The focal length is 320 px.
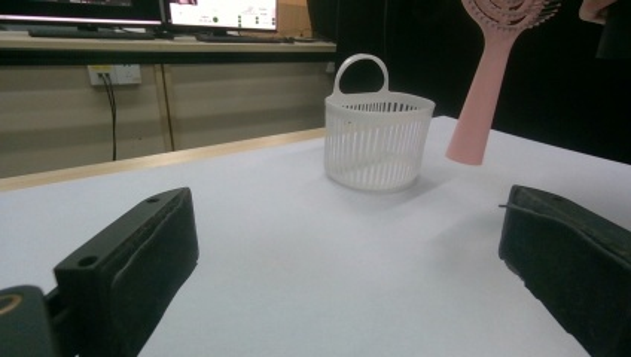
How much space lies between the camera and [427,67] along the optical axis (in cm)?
125.3

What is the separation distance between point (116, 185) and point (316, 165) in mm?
231

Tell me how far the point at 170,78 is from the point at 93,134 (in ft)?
1.245

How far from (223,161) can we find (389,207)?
0.219m

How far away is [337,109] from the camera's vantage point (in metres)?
0.339

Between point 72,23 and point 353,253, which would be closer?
point 353,253

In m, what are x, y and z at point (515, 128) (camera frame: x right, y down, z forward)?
(0.584, -0.146, 0.939)

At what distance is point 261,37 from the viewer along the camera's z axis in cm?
178.6

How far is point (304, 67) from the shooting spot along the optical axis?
1.729 m

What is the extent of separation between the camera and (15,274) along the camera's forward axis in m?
0.226

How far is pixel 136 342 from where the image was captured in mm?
62

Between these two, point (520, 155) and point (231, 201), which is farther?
point (520, 155)

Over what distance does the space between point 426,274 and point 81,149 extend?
4.733 feet

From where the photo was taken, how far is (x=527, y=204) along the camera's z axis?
3.22 inches

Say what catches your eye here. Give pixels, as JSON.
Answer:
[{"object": "desk", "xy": [149, 45]}]

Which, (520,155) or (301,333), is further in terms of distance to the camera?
(520,155)

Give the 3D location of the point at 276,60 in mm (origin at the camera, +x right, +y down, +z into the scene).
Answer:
(-161, -473, 1288)

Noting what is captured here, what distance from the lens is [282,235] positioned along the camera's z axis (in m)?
0.285
